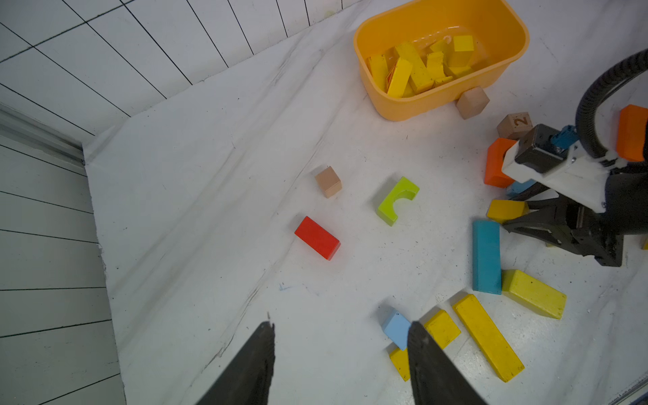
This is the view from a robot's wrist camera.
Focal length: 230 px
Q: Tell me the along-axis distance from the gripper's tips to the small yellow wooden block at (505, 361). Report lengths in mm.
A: Approximately 98 millimetres.
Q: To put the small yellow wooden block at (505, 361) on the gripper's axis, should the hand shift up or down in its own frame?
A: Down.
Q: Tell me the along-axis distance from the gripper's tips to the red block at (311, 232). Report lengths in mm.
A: Approximately 201 millimetres.
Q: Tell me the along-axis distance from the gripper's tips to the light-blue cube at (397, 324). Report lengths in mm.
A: Approximately 122 millimetres.
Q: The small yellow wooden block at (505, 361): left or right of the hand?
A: Right.
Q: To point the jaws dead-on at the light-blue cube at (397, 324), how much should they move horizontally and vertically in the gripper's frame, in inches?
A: Right: 3.0 inches; down: 6.3 inches.
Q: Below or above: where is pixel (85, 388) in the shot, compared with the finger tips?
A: Below.
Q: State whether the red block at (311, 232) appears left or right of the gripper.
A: Left.
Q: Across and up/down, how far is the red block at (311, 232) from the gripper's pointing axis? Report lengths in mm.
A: Left: 31 millimetres; down: 88 millimetres.
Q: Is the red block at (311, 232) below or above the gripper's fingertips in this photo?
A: Above.
